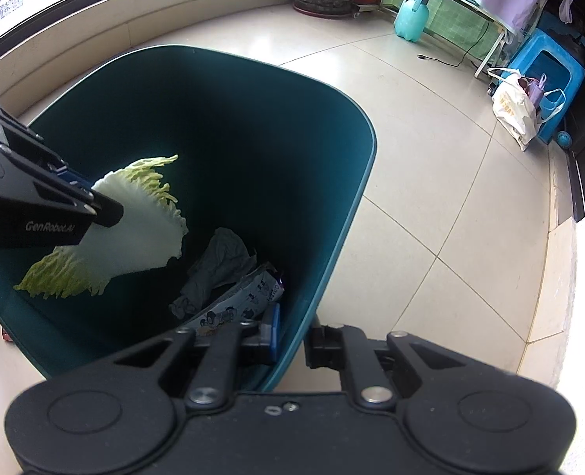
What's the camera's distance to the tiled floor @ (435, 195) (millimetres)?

549 mm, roughly.

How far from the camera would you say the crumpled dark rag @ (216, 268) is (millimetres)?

It's roughly 342 mm from the lens.

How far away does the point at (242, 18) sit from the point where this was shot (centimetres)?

Depth: 88.0 cm.

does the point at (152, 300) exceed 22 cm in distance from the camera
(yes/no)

Yes.

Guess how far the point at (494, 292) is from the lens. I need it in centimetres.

It's about 46.0 cm away.

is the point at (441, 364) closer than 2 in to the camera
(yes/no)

No.

